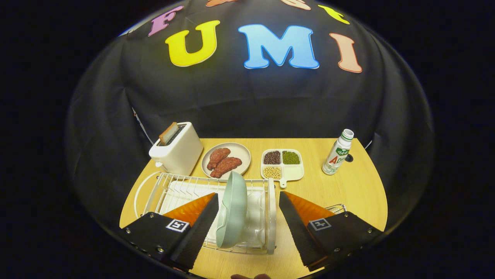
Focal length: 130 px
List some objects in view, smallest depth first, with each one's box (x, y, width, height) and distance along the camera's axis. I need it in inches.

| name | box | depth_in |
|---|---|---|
| white green bottle | [322, 129, 32, 46] | 12.2 |
| white wire dish rack | [142, 172, 204, 82] | 14.9 |
| bread slice | [159, 122, 20, 23] | 15.5 |
| white toaster | [148, 122, 55, 54] | 15.5 |
| white divided tray | [261, 149, 43, 39] | 16.5 |
| white round plate | [201, 142, 50, 37] | 21.2 |

